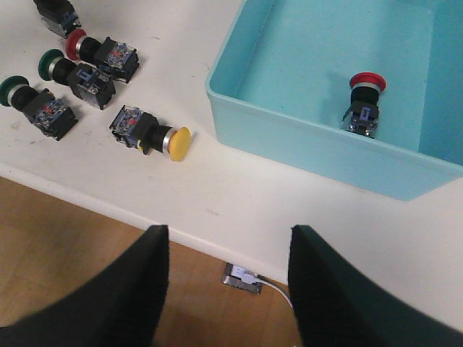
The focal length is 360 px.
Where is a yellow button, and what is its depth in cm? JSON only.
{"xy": [181, 140], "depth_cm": 37.2}
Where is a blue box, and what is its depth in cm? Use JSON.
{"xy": [291, 54], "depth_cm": 45.3}
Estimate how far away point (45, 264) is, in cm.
108.6
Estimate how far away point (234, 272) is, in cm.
103.9
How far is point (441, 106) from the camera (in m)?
0.383
